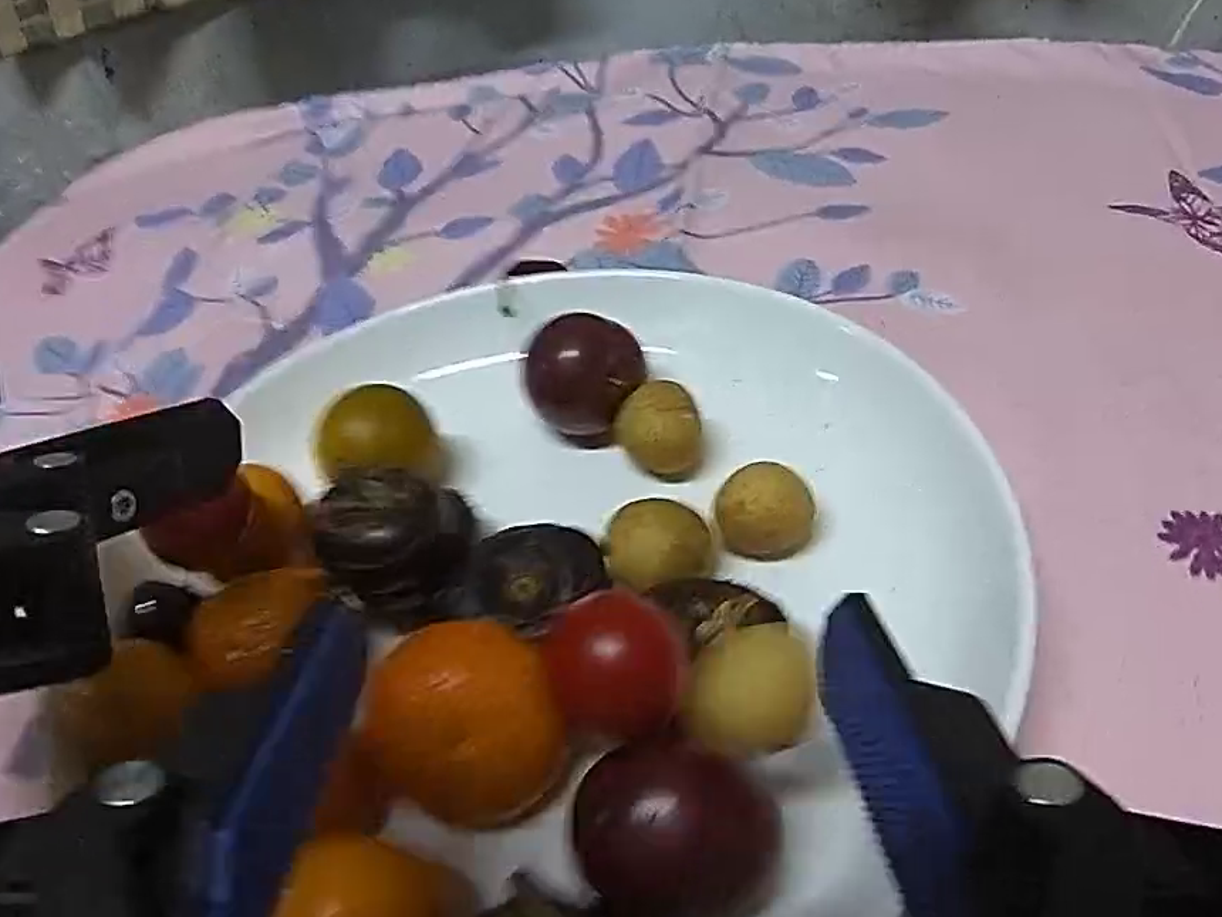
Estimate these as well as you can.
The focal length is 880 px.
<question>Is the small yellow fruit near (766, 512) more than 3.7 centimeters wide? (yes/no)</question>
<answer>No.</answer>
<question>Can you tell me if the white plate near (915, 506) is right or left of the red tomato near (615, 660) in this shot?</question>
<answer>Right.</answer>
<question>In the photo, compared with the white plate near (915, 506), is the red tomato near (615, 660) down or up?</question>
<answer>Down.</answer>
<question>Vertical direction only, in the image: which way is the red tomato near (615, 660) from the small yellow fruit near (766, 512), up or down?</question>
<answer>Down.</answer>
